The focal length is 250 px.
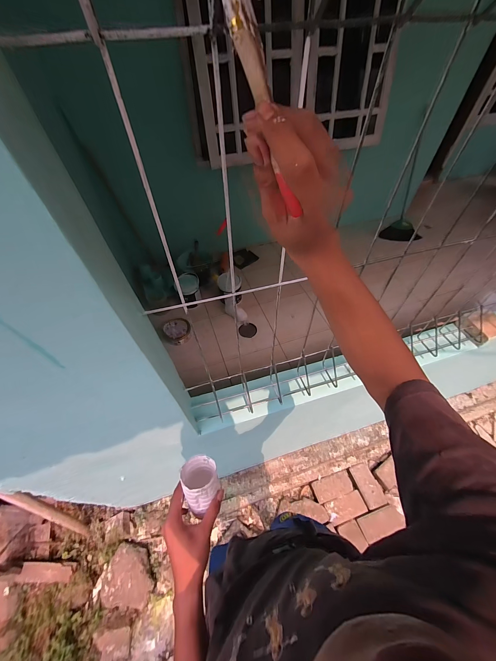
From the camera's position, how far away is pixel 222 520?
4.444ft

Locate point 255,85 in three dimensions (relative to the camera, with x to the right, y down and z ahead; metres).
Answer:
(0.005, -0.152, 0.159)

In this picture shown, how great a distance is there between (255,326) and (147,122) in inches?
57.26

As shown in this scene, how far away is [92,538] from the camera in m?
1.315

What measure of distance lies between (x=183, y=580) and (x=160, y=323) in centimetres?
161.7

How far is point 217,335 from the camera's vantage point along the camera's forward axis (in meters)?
1.944

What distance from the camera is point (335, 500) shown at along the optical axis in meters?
1.373

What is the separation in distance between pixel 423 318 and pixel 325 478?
1.063 m

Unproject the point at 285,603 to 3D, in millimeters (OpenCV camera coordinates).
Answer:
(40, 290, 271)

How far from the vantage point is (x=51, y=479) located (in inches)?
28.56

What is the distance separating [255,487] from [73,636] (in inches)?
37.81

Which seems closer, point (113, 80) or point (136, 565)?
point (113, 80)

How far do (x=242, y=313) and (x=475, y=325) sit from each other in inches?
54.71

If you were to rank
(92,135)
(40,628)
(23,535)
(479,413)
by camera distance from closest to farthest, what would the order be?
(40,628) → (23,535) → (92,135) → (479,413)

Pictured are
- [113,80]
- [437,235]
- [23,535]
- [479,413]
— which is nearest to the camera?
[113,80]

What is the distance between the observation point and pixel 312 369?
96.1cm

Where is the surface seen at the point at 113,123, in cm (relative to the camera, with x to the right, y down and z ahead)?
(-81.0, -124.8, 153.2)

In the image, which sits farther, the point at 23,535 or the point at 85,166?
the point at 85,166

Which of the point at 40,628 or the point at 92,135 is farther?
the point at 92,135

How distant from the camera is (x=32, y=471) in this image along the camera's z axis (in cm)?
64.3

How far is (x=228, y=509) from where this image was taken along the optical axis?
1378 mm

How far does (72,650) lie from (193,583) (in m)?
1.360

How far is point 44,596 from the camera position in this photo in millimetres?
1167
